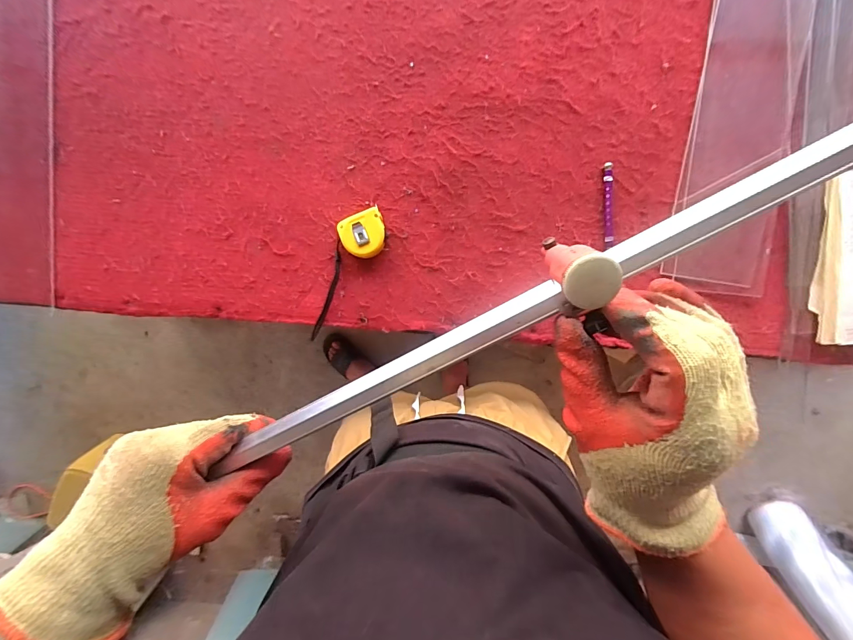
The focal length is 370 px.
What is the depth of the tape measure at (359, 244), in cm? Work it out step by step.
Opposite edges: (376, 206), (311, 340)
Actual span ≈ 23.1 cm
Span in pixels = √((376 - 311)² + (340 - 206)²) = 149 px
Distance from the camera = focal length × actual span / span in pixels = 370 × 23.1 / 149 = 57.4 cm
